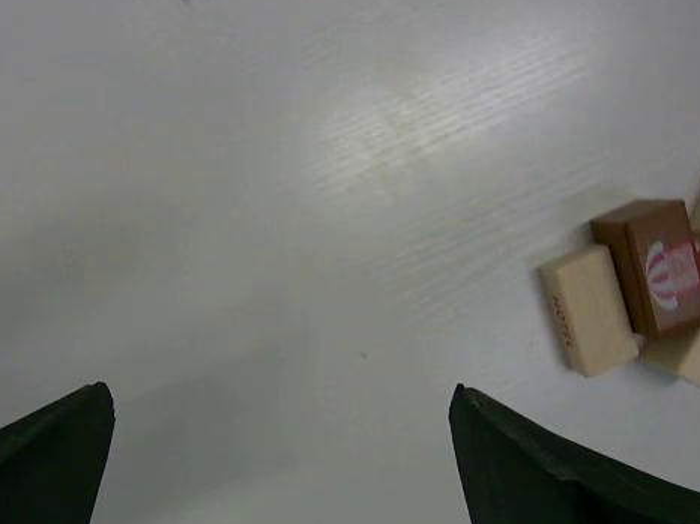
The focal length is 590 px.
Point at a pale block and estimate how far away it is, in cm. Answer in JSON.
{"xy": [586, 301], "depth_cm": 28.1}
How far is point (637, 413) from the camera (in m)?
0.312
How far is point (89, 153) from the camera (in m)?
0.257
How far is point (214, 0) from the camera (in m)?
0.250
